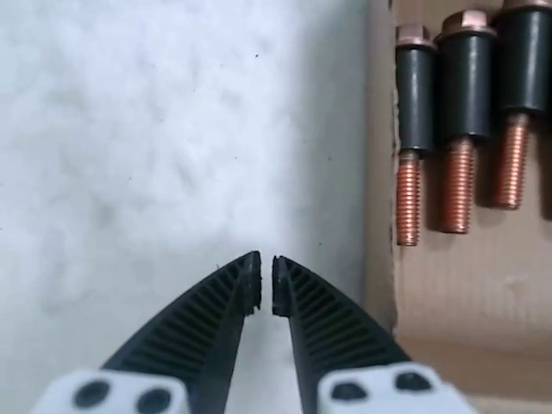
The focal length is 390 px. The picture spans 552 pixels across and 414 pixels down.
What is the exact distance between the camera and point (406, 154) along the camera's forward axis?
0.565 ft

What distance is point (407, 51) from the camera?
0.17 m

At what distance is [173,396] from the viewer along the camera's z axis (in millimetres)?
71

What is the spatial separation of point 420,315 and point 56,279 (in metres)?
0.17

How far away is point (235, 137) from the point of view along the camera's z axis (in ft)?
0.62

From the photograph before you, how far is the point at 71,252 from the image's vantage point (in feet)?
0.62

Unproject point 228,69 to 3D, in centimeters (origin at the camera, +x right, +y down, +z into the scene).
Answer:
(-2.7, -6.8, 19.2)

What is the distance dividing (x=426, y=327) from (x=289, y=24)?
0.16 m

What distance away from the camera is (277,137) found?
0.621 ft

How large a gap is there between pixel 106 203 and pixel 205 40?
94 mm

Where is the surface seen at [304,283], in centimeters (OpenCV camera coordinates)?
(0.7, 2.4, 12.0)

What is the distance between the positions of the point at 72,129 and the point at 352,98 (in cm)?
13.9

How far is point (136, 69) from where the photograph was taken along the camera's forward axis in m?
0.19

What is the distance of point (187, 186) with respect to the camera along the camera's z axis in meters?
0.19

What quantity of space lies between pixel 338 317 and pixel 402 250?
0.09 metres

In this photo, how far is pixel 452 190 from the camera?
17.1 centimetres

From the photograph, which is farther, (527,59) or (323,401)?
(527,59)

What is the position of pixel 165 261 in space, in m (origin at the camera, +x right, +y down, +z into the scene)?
(-0.057, 0.026, 0.187)

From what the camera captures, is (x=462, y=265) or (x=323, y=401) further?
(x=462, y=265)

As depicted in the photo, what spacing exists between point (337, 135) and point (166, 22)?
103 millimetres

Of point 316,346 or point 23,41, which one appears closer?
point 316,346
